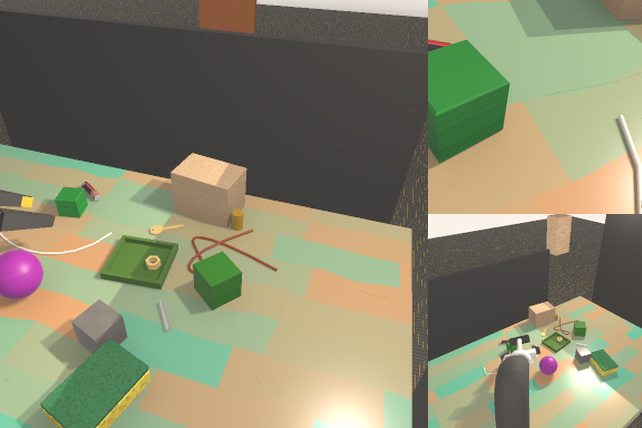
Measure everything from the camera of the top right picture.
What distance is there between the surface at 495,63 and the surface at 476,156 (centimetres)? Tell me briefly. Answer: Measured in 3D, the distance from the surface at 495,63 to the surface at 476,156 is 7.2 centimetres.
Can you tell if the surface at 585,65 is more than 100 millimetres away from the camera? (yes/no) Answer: Yes
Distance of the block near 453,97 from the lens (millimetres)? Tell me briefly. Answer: The z-distance from the camera to the block near 453,97 is 131 millimetres.
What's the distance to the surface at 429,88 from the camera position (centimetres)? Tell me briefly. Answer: The surface at 429,88 lies at roughly 13.3 centimetres from the camera.
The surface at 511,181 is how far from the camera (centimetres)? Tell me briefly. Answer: The estimated depth of the surface at 511,181 from the camera is 15.2 centimetres.
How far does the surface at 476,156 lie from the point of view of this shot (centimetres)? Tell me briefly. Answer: The surface at 476,156 is at a depth of 15.8 centimetres.
